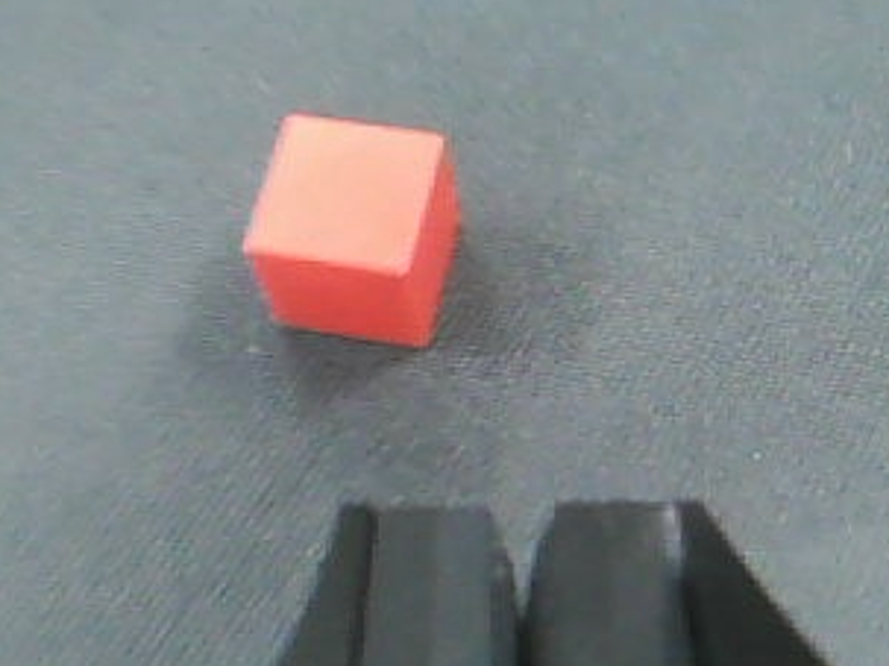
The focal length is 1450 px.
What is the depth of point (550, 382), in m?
0.311
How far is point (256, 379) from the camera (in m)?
0.315
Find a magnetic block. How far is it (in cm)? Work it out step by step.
Pixel: (353, 227)
Edges: (334, 333), (372, 123)
Size in pixels = √((372 − 334)² + (333 − 123)²) = 213 px
Actual size ≈ 4.7 cm
Depth = focal length × actual size / size in pixels = 1450 × 4.7 / 213 = 32.0 cm
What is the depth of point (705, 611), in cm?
9.8
